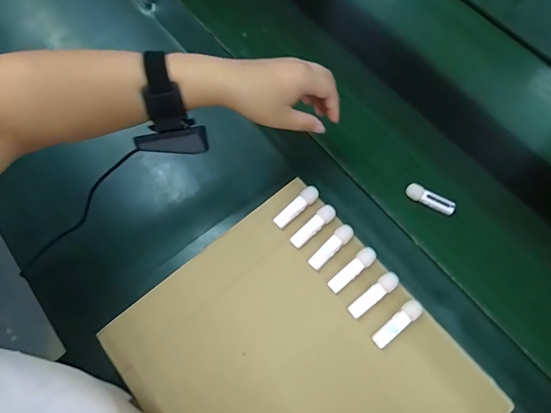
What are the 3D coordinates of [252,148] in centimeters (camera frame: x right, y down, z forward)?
(-3.1, -8.0, 51.4)

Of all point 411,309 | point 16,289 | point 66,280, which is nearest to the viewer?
point 411,309

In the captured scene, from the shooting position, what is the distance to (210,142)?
505 mm

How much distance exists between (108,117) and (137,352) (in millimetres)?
252

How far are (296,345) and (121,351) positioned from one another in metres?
0.192

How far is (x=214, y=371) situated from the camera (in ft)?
1.346

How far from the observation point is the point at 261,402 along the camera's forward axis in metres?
0.395

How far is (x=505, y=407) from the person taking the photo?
36.8 cm

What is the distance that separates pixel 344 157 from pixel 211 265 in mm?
237

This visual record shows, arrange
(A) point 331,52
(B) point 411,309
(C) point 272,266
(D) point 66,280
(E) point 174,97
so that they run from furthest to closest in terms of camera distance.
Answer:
1. (A) point 331,52
2. (D) point 66,280
3. (C) point 272,266
4. (B) point 411,309
5. (E) point 174,97

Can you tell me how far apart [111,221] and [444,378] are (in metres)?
0.451

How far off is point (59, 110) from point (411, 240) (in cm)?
40.4

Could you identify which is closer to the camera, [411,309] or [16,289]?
[411,309]

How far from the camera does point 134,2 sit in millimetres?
633

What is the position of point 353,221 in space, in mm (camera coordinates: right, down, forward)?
(101, 20, 473)

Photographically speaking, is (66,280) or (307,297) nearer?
(307,297)

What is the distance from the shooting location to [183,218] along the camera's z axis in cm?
54.1

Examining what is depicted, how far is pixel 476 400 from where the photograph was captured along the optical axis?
0.371 m

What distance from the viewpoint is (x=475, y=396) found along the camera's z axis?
1.223 ft

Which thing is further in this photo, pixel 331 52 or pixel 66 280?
pixel 331 52

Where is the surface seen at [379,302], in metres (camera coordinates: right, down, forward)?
(0.117, 0.108, 0.408)

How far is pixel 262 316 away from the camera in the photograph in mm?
428

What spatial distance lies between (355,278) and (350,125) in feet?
0.729
